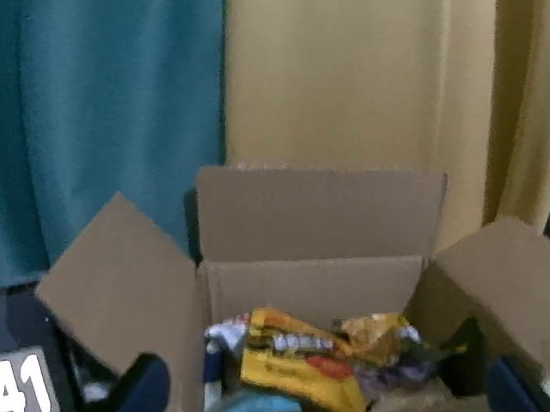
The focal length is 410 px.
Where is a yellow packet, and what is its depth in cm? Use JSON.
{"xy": [291, 357], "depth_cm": 33.3}
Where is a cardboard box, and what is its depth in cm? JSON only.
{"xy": [321, 245], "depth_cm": 44.4}
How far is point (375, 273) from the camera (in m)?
0.474
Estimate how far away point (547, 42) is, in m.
0.342
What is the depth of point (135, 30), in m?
0.296
